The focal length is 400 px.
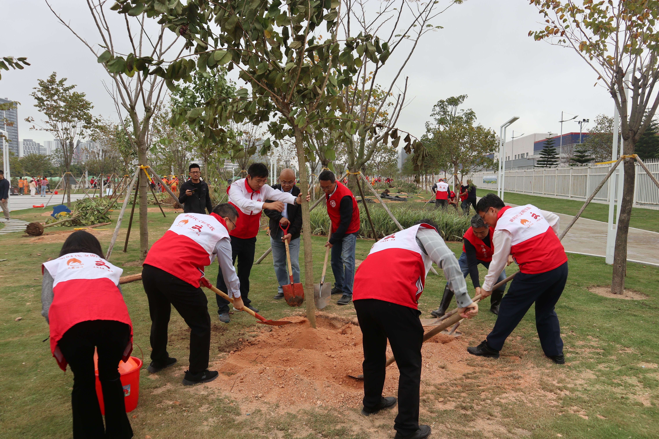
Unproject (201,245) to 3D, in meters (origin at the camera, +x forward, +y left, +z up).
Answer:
(3.31, 1.06, -0.22)

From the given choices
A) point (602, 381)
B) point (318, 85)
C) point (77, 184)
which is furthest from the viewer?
point (77, 184)

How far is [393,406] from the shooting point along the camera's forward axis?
3113 mm

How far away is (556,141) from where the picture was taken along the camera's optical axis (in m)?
70.1

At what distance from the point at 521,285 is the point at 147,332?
155 inches

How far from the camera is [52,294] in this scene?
249 cm

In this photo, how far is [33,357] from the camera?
12.3 feet

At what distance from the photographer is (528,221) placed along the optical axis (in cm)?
371

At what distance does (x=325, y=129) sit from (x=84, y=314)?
7643 mm

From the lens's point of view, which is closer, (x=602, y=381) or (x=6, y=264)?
(x=602, y=381)

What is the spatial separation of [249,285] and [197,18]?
4276mm

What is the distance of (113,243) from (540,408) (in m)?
6.43

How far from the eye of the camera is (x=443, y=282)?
6.83m

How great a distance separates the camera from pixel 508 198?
29109 millimetres

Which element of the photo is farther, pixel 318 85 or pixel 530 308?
pixel 530 308

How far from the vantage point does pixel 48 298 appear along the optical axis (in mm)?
2465

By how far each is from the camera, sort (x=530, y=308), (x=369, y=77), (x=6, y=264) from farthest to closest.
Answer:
(x=369, y=77), (x=6, y=264), (x=530, y=308)

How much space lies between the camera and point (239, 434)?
2699mm

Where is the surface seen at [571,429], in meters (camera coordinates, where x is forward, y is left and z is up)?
(2.76, -1.66, -1.44)

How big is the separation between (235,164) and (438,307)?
57.3 ft

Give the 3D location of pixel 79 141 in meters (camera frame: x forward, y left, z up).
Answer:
(17.83, 11.13, 3.45)

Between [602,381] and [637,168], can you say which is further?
[637,168]

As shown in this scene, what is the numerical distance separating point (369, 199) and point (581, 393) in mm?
17464
